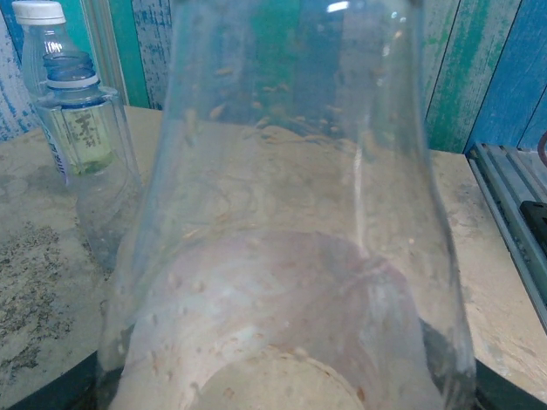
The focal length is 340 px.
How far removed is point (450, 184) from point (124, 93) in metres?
0.67

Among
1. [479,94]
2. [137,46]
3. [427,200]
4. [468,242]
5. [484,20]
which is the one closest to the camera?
[468,242]

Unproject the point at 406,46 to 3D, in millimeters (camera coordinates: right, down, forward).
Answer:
(213, -253, 539)

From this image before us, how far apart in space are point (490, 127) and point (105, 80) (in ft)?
2.47

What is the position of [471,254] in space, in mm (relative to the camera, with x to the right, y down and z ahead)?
(208, 52, 355)

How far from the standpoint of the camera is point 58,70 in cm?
22.2

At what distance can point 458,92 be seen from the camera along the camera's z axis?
568 millimetres

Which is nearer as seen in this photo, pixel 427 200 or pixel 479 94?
pixel 427 200

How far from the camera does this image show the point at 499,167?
0.53 meters

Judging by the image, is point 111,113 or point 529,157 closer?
point 111,113

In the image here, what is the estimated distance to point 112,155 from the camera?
0.25 metres

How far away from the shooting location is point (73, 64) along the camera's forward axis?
0.23 meters

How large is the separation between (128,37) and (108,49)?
48 millimetres

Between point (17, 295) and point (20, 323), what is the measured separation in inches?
1.32

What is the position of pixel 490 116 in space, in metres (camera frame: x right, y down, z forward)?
(0.372, -0.152, 0.577)

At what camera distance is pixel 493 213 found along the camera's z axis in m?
0.42

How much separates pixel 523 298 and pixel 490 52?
40.7 cm

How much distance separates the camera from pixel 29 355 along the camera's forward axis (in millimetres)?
243

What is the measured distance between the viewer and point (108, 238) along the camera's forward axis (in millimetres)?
290

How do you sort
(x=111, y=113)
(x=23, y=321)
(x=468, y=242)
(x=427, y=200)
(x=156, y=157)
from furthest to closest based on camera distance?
(x=156, y=157) → (x=427, y=200) → (x=468, y=242) → (x=23, y=321) → (x=111, y=113)

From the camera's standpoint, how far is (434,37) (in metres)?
0.53

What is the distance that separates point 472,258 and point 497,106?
0.35 metres

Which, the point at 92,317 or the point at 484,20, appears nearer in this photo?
the point at 92,317
